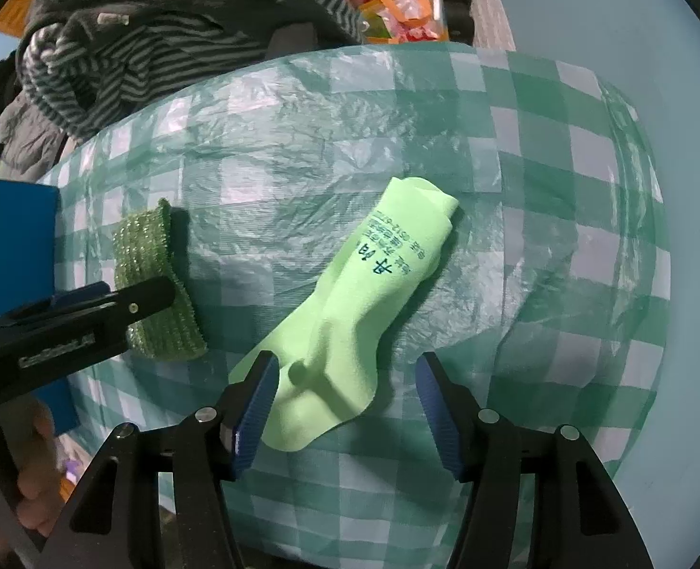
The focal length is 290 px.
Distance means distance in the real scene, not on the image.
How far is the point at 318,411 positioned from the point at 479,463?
0.101 metres

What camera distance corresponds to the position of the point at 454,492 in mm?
141

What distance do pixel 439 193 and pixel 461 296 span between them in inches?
1.96

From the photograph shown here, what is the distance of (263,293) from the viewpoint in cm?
15.5

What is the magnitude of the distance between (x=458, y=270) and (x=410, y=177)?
0.050m

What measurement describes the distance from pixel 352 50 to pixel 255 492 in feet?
1.004

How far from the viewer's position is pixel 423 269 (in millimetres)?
126

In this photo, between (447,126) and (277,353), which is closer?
(447,126)

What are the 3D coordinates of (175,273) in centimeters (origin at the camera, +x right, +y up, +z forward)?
(-11.3, 0.7, 16.7)

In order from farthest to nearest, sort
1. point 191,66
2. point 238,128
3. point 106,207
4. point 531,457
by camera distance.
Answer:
point 191,66
point 106,207
point 238,128
point 531,457

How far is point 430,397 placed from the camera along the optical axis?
99 mm

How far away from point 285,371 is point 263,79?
175 mm

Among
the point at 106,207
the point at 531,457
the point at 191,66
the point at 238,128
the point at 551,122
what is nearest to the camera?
the point at 531,457

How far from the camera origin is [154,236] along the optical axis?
5.96 inches

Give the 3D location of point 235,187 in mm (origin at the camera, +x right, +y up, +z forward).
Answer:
(-66, 56, 155)

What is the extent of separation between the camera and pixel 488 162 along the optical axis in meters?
0.127

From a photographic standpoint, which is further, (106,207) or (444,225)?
(106,207)

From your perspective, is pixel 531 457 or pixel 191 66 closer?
pixel 531 457

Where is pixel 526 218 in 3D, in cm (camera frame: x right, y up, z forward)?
(8.8, 3.2, 12.5)

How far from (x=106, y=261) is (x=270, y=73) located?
194 mm

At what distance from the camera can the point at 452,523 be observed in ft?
0.465

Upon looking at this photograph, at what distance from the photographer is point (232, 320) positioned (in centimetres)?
16.1

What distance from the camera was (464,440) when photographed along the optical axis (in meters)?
0.068
